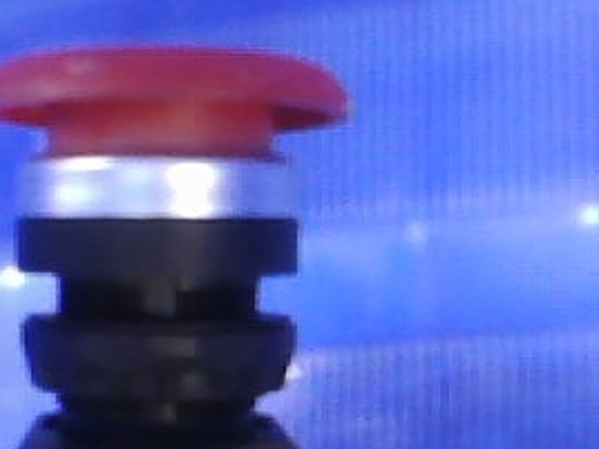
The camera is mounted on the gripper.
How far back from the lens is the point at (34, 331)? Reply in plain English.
I'd estimate 4.0 inches.
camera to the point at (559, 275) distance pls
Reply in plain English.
It's about 6.1 inches away.
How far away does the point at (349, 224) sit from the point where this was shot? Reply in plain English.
6.4 inches or so.
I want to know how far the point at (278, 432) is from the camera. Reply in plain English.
It's about 4.1 inches away.
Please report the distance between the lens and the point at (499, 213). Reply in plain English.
Depth: 6.2 inches.
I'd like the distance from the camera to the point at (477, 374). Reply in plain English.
It's roughly 6.1 inches from the lens.
